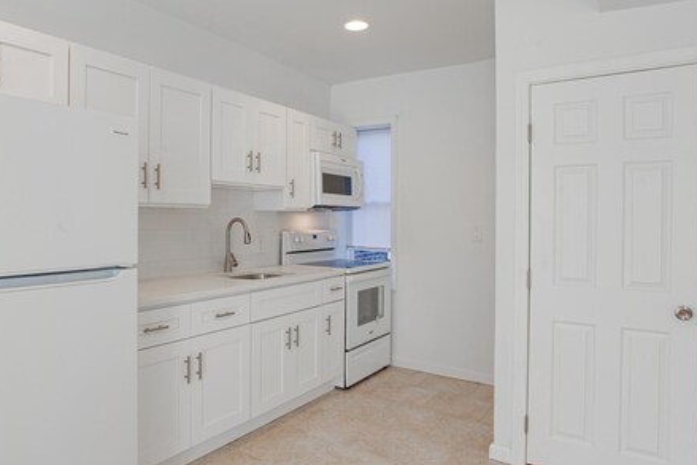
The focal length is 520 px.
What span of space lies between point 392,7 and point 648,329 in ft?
7.08

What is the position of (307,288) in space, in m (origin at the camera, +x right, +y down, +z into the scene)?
(-0.28, 0.37, 3.45)

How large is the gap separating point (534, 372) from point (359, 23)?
7.53 feet

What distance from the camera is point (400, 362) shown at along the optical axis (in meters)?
4.55

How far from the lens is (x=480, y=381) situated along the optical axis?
4.19 meters

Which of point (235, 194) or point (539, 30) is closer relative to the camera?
point (539, 30)

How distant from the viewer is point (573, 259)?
2.65m

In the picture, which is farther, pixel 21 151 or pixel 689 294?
pixel 689 294

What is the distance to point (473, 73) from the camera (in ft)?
13.8

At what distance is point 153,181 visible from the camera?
266cm

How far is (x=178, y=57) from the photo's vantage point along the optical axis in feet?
10.4

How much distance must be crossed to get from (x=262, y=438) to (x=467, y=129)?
2789 mm

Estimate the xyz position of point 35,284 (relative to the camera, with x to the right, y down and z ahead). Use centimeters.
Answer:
(-101, 17, 158)

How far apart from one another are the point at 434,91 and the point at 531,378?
2513mm

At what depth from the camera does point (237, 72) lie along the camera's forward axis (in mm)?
3669

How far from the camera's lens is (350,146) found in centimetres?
455

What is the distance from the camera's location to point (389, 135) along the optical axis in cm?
473

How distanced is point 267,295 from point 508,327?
135cm

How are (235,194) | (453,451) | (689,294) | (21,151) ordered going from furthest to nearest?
(235,194), (453,451), (689,294), (21,151)

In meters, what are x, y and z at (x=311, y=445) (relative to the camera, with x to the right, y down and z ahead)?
(-0.22, 1.20, 2.94)

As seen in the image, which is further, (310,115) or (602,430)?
(310,115)

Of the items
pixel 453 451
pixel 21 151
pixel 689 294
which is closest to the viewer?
pixel 21 151

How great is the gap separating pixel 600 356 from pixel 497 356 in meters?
0.48
